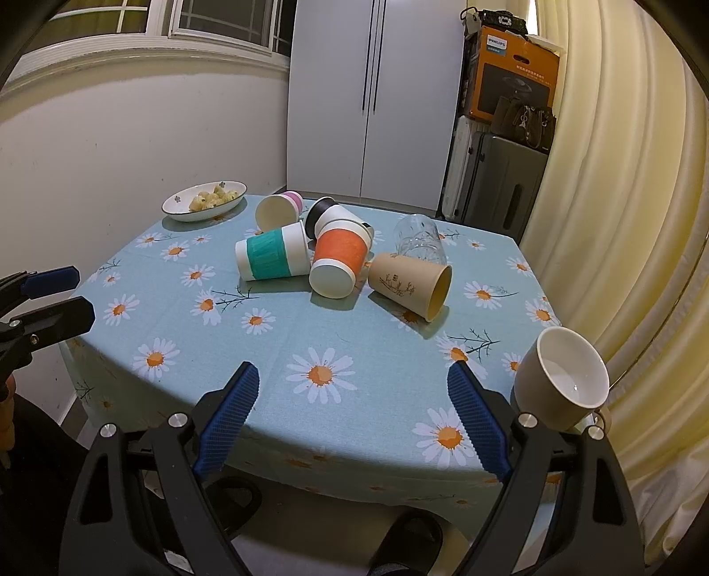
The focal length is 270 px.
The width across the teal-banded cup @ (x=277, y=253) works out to 5.9 cm.
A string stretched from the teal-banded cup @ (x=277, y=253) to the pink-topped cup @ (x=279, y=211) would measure 14.0 cm.
